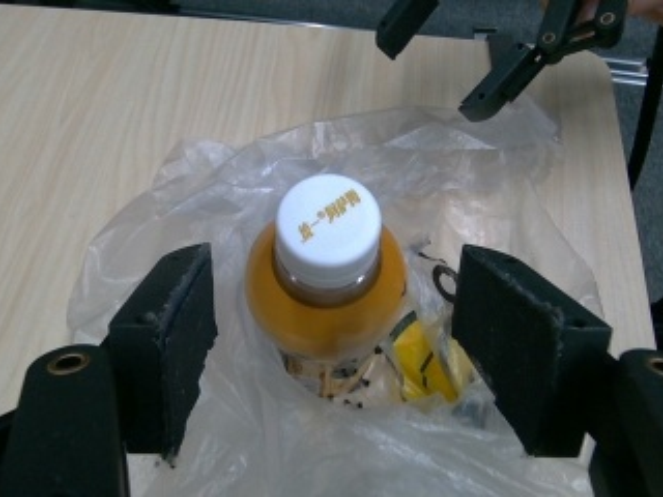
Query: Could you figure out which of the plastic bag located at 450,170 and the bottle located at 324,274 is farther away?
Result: It's the plastic bag.
